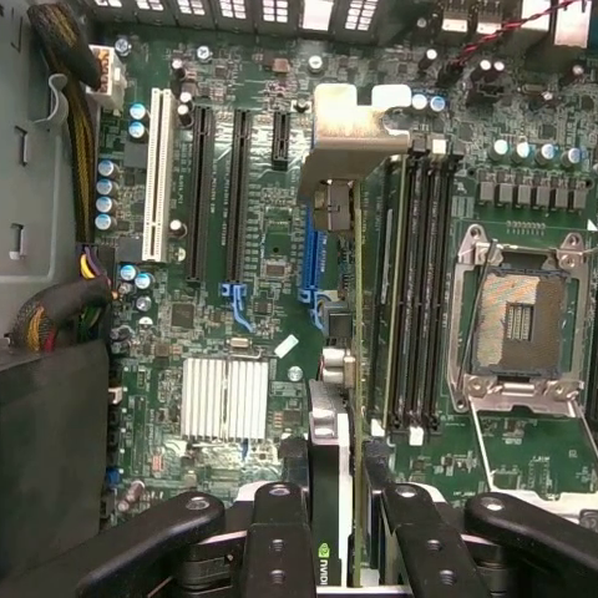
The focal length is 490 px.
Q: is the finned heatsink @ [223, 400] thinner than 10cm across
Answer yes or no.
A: yes
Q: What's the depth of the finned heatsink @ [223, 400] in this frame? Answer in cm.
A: 25.9cm
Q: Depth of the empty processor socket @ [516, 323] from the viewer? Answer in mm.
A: 270mm
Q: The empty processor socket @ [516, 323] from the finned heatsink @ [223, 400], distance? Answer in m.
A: 0.165m
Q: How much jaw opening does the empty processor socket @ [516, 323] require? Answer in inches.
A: 1.9in
